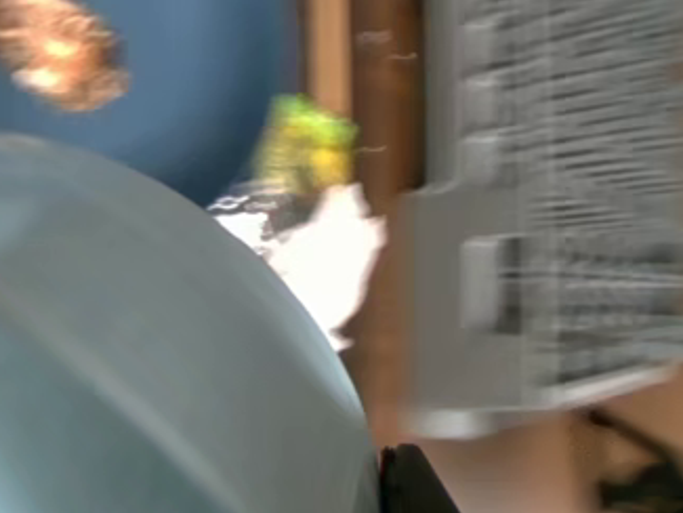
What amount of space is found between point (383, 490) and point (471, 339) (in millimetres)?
370

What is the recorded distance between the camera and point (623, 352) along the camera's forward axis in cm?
71.9

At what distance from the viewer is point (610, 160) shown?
65.0 cm

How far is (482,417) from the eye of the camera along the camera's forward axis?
0.455m

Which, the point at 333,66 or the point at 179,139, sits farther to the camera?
the point at 333,66

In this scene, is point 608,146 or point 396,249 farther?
point 608,146

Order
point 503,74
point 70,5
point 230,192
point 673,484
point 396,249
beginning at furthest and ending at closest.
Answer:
point 396,249
point 503,74
point 673,484
point 230,192
point 70,5

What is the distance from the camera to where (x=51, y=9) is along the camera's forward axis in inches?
10.39

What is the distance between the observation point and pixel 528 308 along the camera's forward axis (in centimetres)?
42.4

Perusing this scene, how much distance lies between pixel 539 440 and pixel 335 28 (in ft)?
1.370

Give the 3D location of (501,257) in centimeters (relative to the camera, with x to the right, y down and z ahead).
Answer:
(10.4, 0.0, 44.0)

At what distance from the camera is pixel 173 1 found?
1.061ft

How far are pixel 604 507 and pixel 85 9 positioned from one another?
1.275 feet

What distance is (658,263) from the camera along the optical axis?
2.562ft

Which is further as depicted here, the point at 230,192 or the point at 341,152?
the point at 341,152

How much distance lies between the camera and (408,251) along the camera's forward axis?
18.86 inches

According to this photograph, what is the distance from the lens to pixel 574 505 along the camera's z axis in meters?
0.683

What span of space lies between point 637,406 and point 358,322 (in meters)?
0.549

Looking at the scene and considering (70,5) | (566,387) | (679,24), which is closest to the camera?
(70,5)

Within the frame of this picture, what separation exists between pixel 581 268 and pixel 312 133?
14.29 inches

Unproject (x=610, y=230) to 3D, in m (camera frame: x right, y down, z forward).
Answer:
(0.274, -0.027, 0.683)

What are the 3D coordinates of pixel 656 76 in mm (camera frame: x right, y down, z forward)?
(339, -193, 713)
